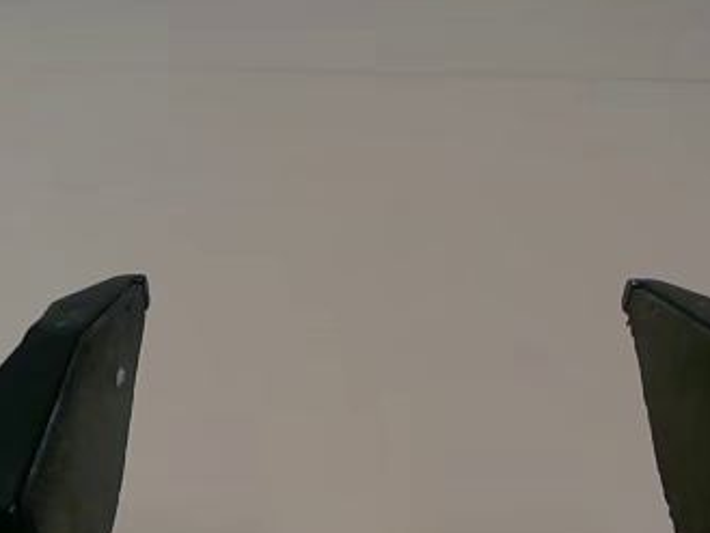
<question>Ranking point column 339, row 175 and point column 626, row 80 by distance from the camera, which comes out farther?</question>
<answer>point column 626, row 80</answer>
<question>Estimate how far from the lens point column 704, row 318 is. Give it in cm. A rough figure will do. Digits only.</question>
<answer>11</answer>
<question>Where along the depth axis is point column 152, row 85, counting from the camera (cm)? A rough figure will do. Digits only.</question>
<answer>39</answer>
<question>At what distance from the camera does point column 633, row 359 appear (cm)? A rough figure will do. Digits only.</question>
<answer>26</answer>
<question>I'd like the distance from the camera to point column 171, row 523. Give it in cm. A rough figure will do. Digits only.</question>
<answer>20</answer>
<question>How far from the camera would you say point column 544, row 223 is (cm)? A rough figure will do. Digits only.</question>
<answer>31</answer>
<question>Estimate, in the real 3D scene, the distance from point column 633, row 359 to point column 152, row 85. Give it in cm. A rough figure will do. Digits only.</question>
<answer>25</answer>
